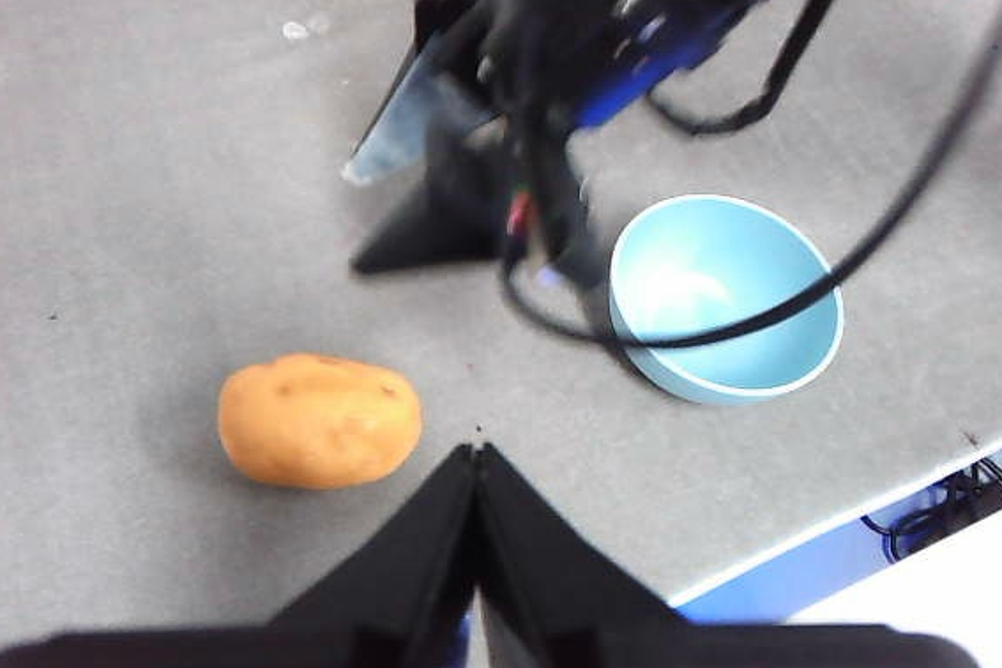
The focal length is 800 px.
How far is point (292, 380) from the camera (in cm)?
35.8
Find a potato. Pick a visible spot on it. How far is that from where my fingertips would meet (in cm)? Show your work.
Where the fingertips would meet: at (480, 501), depth ≈ 12.3 cm
Potato: at (322, 419), depth ≈ 35.0 cm
Forward = object depth − fingertip depth = 35.0 − 12.3 = 22.7 cm
Right of the fingertips ≈ -6.7 cm
Down from the fingertips ≈ 1.9 cm
Total distance = √(forward² + right² + down²) = √(22.7² + (-6.7)² + 1.9²) = 23.7 cm
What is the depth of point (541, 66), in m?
0.26
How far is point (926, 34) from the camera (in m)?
0.61
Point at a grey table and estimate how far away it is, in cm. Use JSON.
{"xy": [110, 149], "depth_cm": 48.1}
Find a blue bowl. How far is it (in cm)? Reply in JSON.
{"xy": [725, 297], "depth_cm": 46.1}
